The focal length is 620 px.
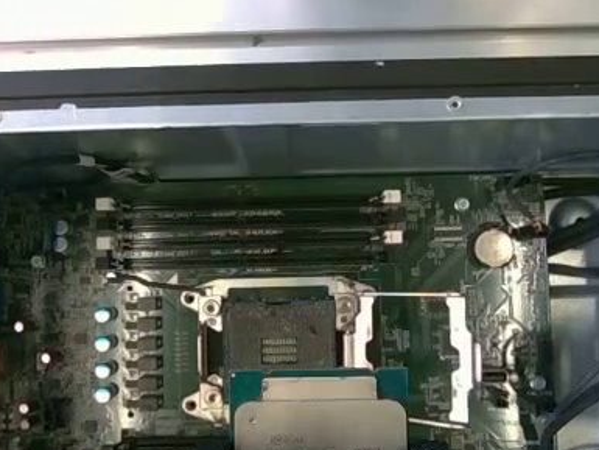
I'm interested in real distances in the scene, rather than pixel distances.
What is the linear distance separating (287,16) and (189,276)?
0.16m

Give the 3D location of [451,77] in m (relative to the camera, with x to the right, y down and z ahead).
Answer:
(0.045, -0.044, 0.184)

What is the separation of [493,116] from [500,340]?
0.18 metres

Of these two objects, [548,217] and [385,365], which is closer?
[385,365]

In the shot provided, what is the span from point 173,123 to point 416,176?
18.0 centimetres

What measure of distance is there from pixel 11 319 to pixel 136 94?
197 millimetres

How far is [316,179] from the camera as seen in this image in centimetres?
33.1

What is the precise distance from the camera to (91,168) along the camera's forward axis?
30.5 cm

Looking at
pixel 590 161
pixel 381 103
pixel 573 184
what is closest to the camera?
pixel 381 103

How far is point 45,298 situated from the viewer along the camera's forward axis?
0.33 m

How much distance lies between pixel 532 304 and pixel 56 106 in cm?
25.6

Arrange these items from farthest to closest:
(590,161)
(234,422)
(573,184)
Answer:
1. (573,184)
2. (590,161)
3. (234,422)

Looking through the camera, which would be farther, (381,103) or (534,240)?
(534,240)

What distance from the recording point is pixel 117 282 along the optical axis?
1.071 ft

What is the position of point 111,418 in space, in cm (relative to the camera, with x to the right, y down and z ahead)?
(-9.9, 10.1, 32.0)

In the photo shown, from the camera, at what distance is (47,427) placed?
31.2cm

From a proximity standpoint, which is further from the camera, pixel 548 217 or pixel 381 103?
pixel 548 217

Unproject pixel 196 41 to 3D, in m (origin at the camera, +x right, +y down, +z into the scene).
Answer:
(-0.060, -0.107, 0.358)

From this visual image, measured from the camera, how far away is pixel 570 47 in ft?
1.18

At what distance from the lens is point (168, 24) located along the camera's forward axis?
0.36 meters

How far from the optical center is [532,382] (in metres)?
0.32

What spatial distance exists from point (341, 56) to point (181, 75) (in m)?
0.19

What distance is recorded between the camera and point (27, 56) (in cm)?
35.4
